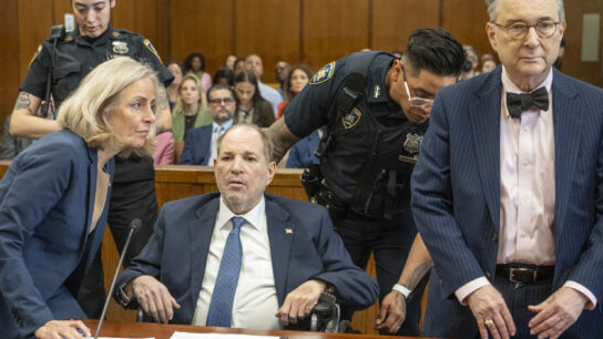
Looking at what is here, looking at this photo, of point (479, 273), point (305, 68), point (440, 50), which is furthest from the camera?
point (305, 68)

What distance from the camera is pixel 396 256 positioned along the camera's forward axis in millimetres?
2748

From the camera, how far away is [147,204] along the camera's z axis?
309 cm

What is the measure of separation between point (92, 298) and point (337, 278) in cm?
138

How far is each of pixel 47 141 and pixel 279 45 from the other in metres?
10.0

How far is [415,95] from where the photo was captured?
252 cm

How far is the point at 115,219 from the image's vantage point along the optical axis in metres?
3.04

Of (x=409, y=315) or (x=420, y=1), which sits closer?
(x=409, y=315)

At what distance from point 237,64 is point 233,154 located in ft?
25.7

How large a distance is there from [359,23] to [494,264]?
33.0ft

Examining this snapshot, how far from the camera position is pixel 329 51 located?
11.8m

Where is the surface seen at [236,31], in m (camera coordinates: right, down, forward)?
(-1.00, -2.12, 12.03)

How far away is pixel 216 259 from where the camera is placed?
242 cm

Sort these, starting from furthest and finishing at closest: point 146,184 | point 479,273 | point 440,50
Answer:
point 146,184 → point 440,50 → point 479,273

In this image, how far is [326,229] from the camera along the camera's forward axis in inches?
97.7

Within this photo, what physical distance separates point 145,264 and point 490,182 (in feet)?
3.66

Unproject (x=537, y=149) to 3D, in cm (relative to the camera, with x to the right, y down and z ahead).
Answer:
(57, -5, 192)

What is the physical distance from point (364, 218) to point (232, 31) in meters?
9.66

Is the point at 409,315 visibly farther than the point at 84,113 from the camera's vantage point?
Yes

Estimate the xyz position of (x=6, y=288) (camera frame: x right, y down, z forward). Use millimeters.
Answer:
(-746, 301, 1955)

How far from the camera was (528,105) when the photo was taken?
1892 millimetres

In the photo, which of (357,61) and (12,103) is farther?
(12,103)

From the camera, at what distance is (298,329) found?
2342 millimetres
